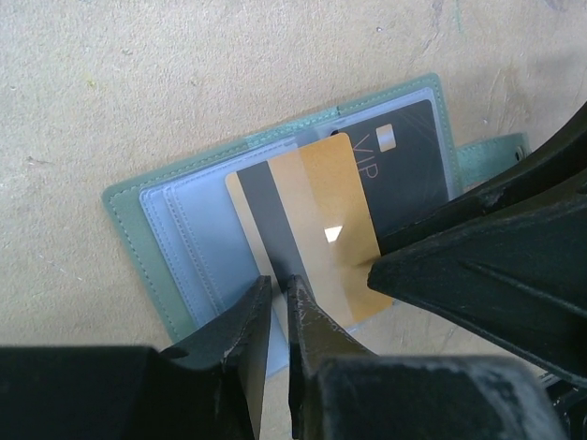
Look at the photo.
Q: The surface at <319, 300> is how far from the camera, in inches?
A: 6.4in
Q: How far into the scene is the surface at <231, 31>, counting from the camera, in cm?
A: 14.4cm
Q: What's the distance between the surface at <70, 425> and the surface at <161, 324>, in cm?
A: 12.9cm
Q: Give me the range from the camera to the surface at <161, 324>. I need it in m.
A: 0.150m
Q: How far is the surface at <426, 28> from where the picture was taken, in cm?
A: 17.6cm
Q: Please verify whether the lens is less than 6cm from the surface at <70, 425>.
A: Yes
